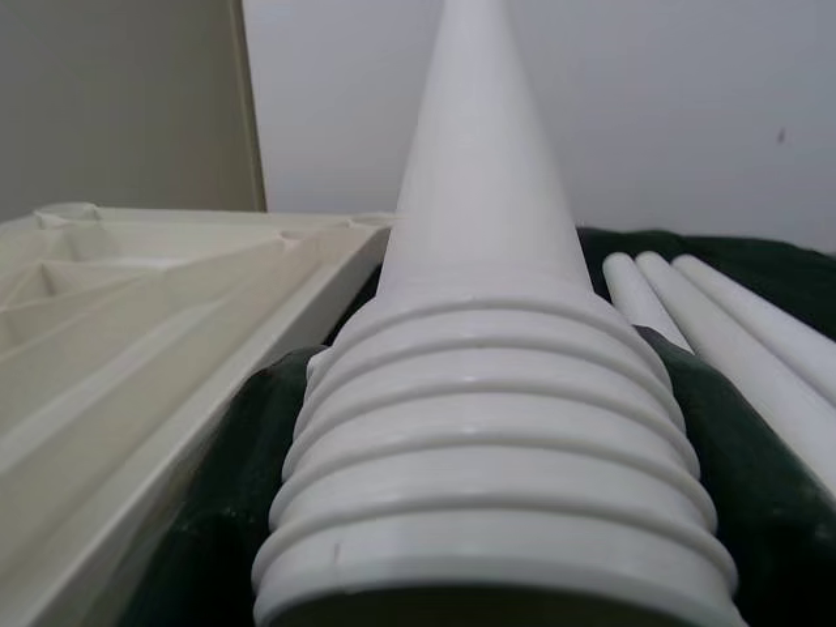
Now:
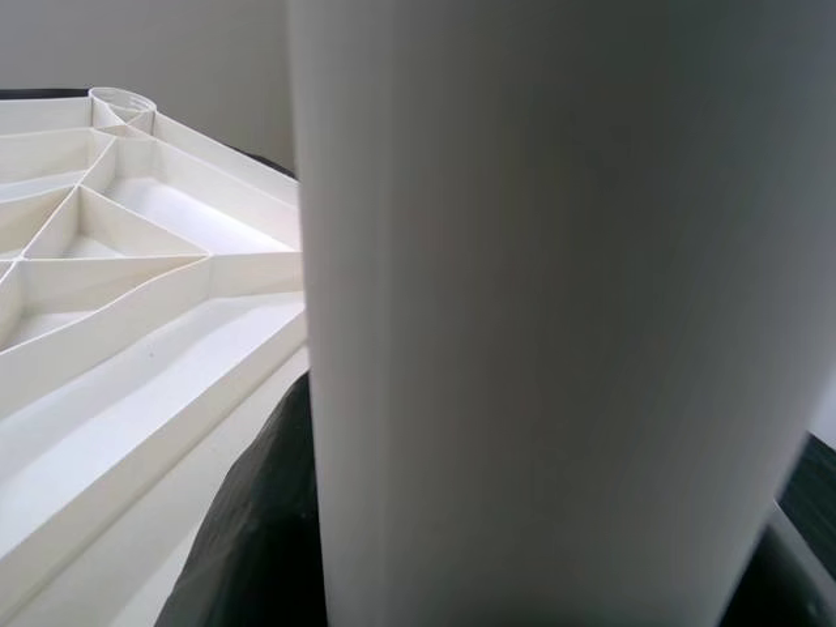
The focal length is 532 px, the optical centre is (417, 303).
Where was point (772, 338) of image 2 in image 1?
out of view
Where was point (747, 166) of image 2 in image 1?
out of view
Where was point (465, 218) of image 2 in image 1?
out of view
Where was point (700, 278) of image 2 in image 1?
out of view
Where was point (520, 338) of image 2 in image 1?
out of view
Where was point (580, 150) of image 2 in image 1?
out of view
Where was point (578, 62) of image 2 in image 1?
out of view
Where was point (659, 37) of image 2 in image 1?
out of view
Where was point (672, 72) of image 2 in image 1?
out of view
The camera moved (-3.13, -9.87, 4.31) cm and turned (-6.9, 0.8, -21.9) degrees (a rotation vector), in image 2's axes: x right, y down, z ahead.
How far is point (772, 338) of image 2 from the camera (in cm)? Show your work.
Match in image 1: out of view, so can't triangulate
Depth by eye ≈ 4.7 cm
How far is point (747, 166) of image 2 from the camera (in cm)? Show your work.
Match in image 1: out of view, so can't triangulate
Depth by eye ≈ 4.2 cm
